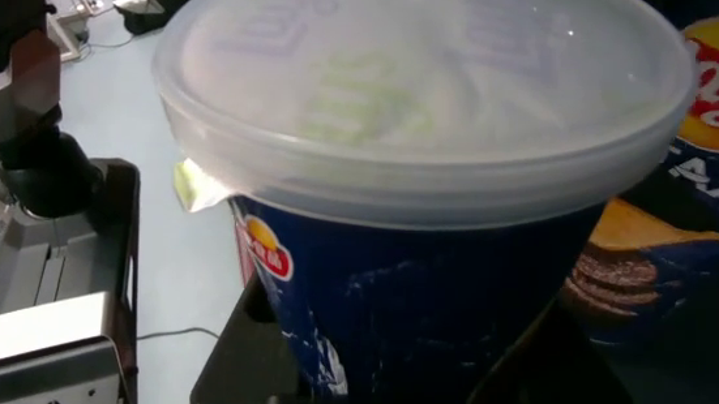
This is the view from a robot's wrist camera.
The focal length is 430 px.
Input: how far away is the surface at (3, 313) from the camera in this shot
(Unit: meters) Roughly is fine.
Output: Around 0.42 m.
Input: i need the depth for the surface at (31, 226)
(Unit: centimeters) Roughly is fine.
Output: Around 48 cm.
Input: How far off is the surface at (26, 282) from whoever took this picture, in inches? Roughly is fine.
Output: Around 17 in.
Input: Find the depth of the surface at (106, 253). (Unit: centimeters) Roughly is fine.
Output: Around 46 cm.
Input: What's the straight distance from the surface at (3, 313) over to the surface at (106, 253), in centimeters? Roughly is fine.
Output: Around 11 cm.
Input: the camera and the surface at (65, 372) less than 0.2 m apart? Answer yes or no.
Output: No.
